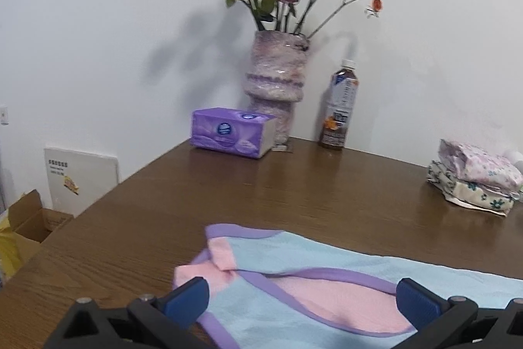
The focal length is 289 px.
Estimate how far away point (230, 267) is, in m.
0.217
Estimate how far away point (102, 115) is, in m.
0.710
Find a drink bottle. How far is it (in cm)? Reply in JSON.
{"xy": [339, 106], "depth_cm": 60.9}
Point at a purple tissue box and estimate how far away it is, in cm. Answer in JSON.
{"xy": [232, 131], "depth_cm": 46.9}
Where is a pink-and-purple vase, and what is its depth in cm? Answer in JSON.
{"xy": [276, 86], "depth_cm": 55.0}
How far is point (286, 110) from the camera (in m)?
0.607
